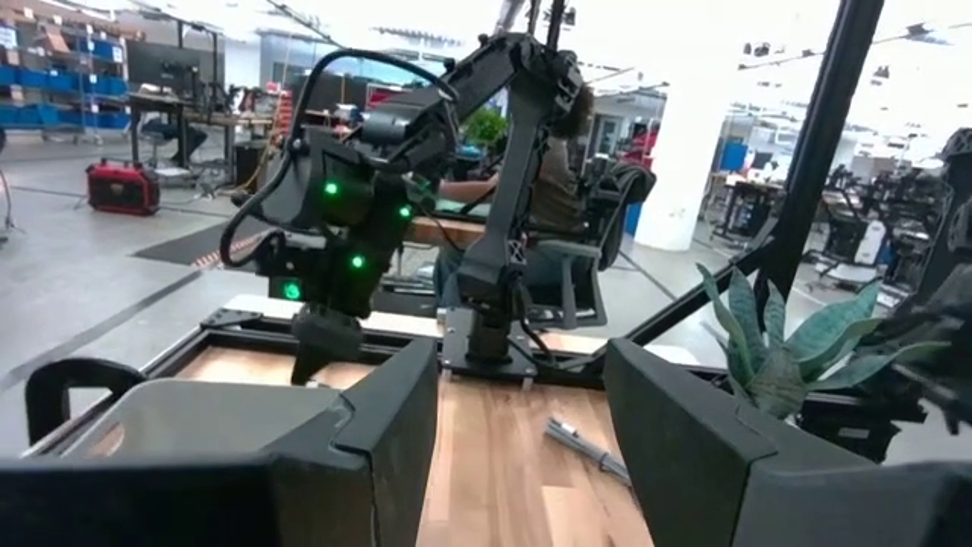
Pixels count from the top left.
[request] How far do I need to slide sideways to line up with the teal plant at pixel (784, 366)? (in centimeters) Round it.
[reply] 26cm to the right
[request] Is the grey bin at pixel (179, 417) leftward or rightward of the gripper?
[reply] left
[request] Forward distance along the approach axis, fingertips to the teal plant at pixel (784, 366)? (in centimeters) Round it.
[reply] 29cm
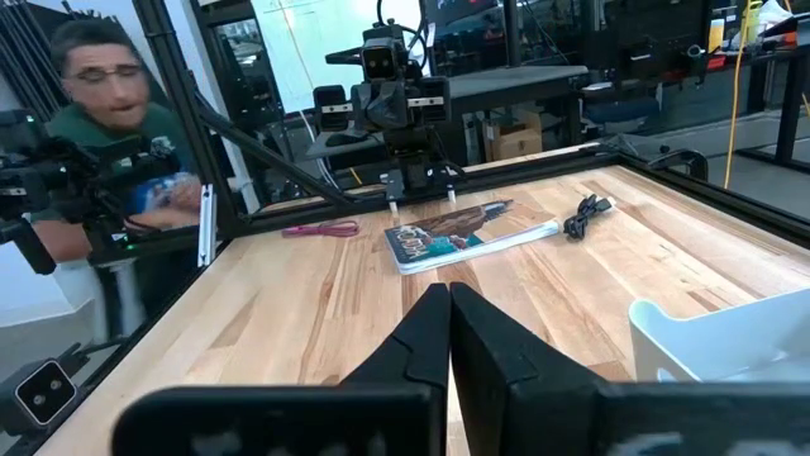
[request] How far do I need to slide sideways to line up with the white bin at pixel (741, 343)? (in centimeters) Round it.
[reply] 21cm to the right
[request] Forward distance along the approach axis, fingertips to the white bin? (in centimeters) Round it.
[reply] 13cm
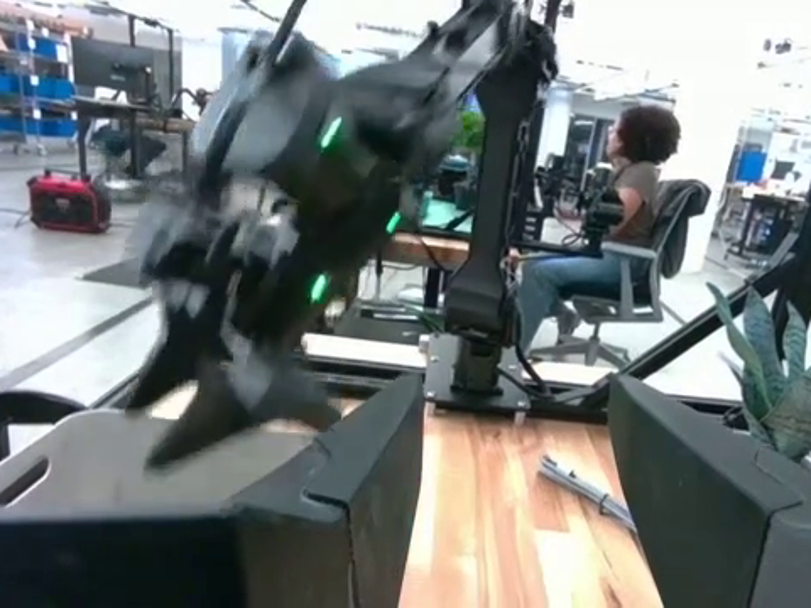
[request] How far do I need to slide sideways to line up with the teal plant at pixel (801, 399)? (in centimeters) Round it.
[reply] 25cm to the right
[request] Forward distance along the approach axis, fingertips to the teal plant at pixel (801, 399)? (in centimeters) Round it.
[reply] 29cm
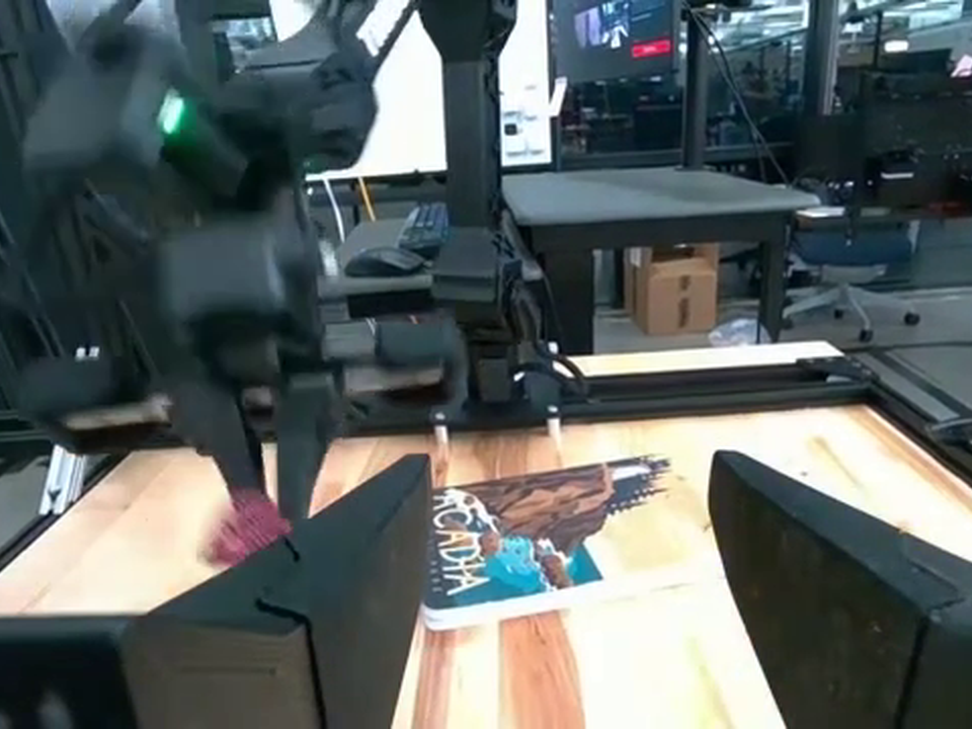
[request] Forward distance along the approach axis, fingertips to the book? (in centimeters) Round it.
[reply] 28cm
